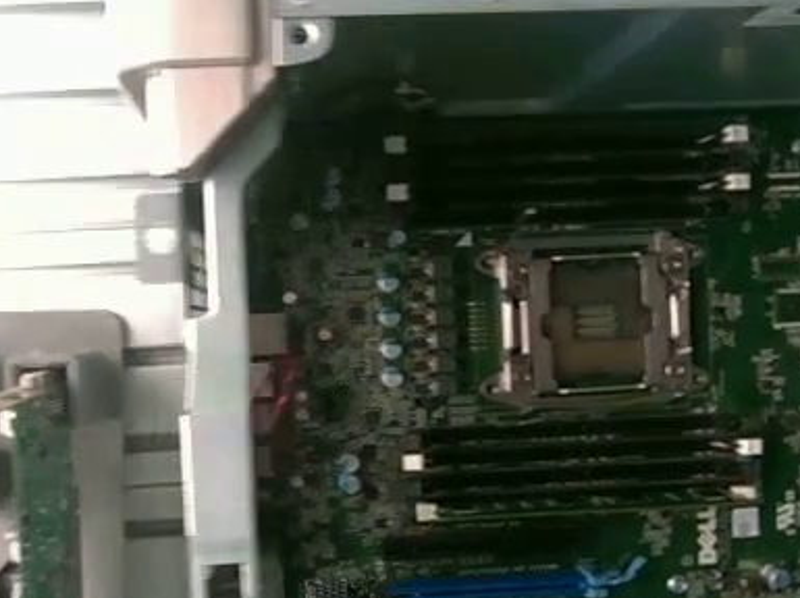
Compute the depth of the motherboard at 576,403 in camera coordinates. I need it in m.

0.362 meters

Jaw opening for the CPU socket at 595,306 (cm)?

8.4 centimeters

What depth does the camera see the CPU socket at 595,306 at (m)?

0.362 meters

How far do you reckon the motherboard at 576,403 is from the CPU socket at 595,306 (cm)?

4.4 centimeters

